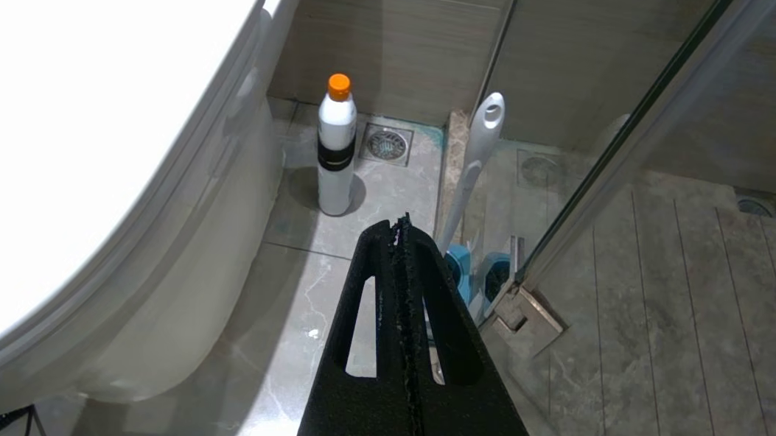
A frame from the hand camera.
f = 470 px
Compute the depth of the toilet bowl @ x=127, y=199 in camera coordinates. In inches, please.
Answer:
The toilet bowl @ x=127, y=199 sits 15.0 inches from the camera.
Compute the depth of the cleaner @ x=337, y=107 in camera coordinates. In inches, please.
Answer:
The cleaner @ x=337, y=107 sits 26.6 inches from the camera.
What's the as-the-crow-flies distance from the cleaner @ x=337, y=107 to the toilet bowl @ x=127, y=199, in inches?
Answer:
Going straight from the cleaner @ x=337, y=107 to the toilet bowl @ x=127, y=199 covers 14.9 inches.
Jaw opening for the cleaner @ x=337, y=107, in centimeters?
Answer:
The width of the cleaner @ x=337, y=107 is 5.7 centimeters.
